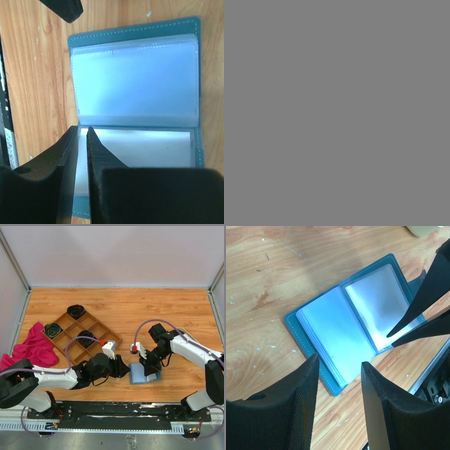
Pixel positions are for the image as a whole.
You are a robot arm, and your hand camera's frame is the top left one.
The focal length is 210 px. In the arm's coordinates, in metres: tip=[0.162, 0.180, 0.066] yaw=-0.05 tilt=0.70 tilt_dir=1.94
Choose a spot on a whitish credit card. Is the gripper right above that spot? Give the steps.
Whitish credit card: pixel (139, 147)
Going straight down, the gripper lands at: (95, 117)
Offset right in the picture ≈ 0.038 m
Offset up in the picture ≈ -0.017 m
Picture right, in the arm's axes = (cos(yaw), sin(yaw)) = (cos(-0.05), sin(-0.05)) = (0.999, -0.050)
Picture up, in the arm's axes = (-sin(yaw), cos(yaw)) = (0.050, 0.999)
Move = offset right × picture right + offset up × picture up = 0.038 × (0.999, -0.050) + (-0.017) × (0.050, 0.999) = (0.037, -0.019) m
New position = tip + move = (0.162, 0.180) + (0.037, -0.019) = (0.199, 0.161) m
Length of the move = √(0.037² + (-0.019)²) = 0.042 m
Lined up (within 0.02 m)? 0.042 ≥ 0.02, so no
